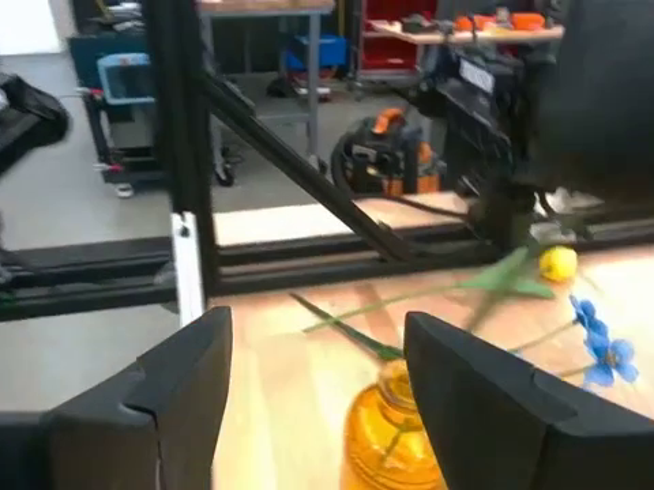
Q1. How far must the end effector travel sideways and vertically to aim directly at the green stem at (555, 332)?
A1. Right by 25.3 cm and down by 16.7 cm.

Q2. how far away is the green stem at (555, 332) from the camera in this shot
A2. 41.8 cm.

